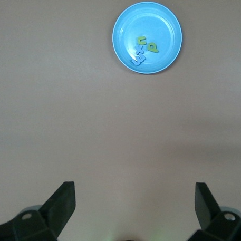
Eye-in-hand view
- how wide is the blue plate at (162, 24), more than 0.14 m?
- yes
